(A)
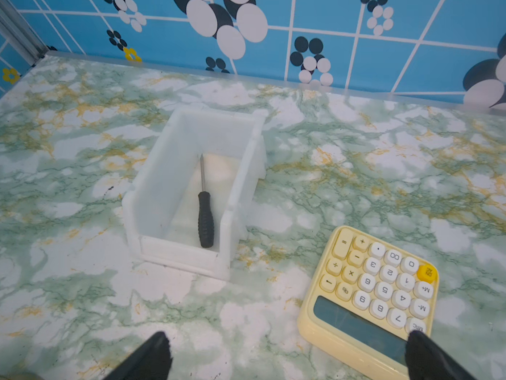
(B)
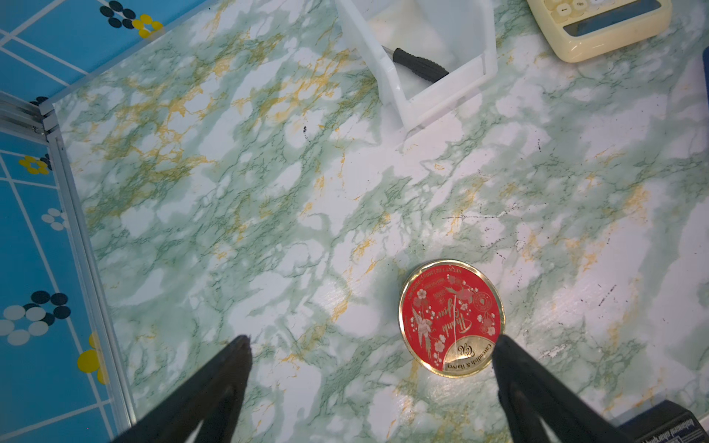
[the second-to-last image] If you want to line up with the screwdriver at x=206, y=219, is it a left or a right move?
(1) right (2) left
(2)
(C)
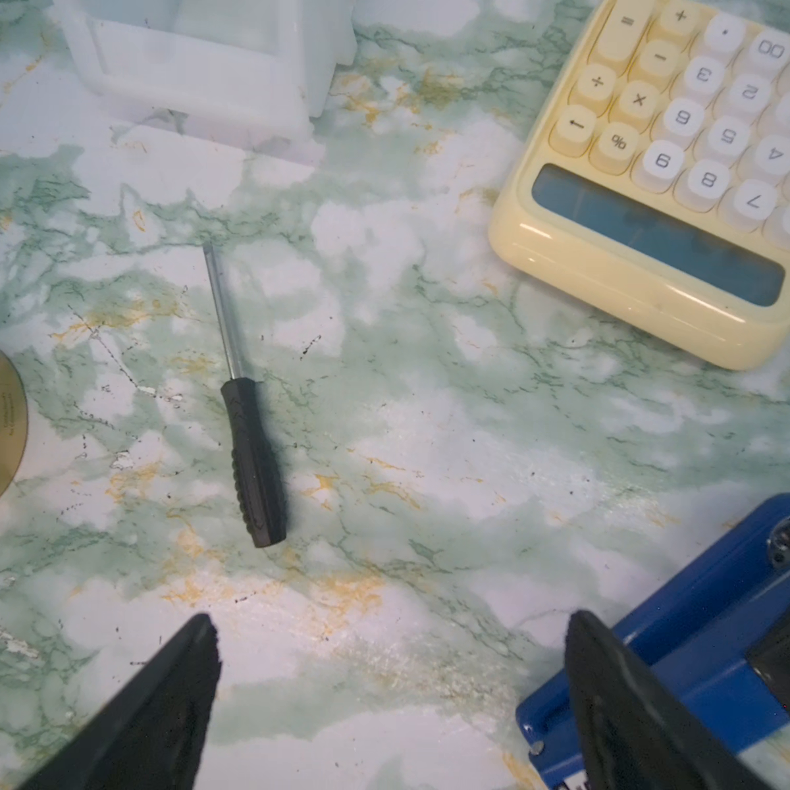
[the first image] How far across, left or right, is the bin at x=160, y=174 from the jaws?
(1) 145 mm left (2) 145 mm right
(1)
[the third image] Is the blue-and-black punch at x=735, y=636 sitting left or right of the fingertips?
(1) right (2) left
(1)
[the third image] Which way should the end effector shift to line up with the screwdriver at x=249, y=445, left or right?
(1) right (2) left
(2)
